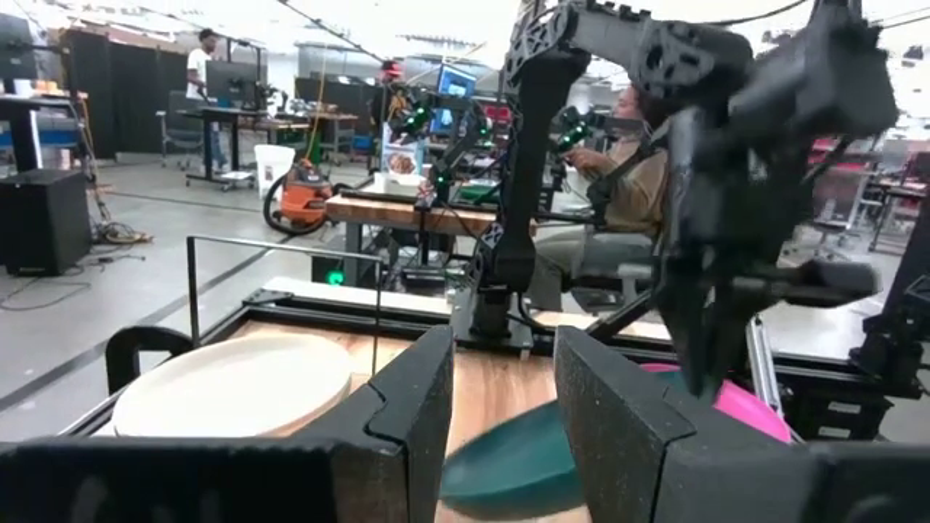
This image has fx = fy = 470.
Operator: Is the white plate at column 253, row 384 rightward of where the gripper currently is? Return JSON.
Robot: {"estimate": false}
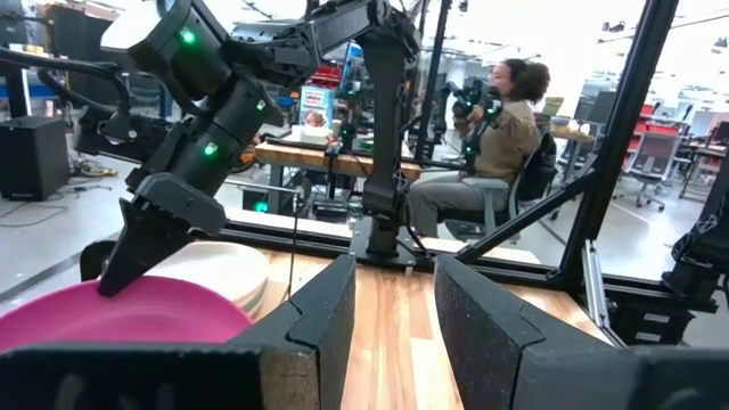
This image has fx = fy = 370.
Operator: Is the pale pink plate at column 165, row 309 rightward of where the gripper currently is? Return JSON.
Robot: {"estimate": false}
